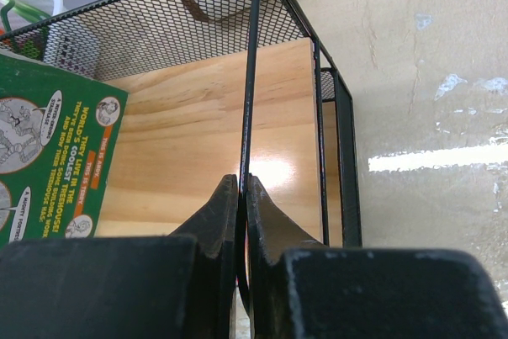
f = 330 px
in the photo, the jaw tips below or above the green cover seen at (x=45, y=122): below
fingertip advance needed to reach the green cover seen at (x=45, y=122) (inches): 2
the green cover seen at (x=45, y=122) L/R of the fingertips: left
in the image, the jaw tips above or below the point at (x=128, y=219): above
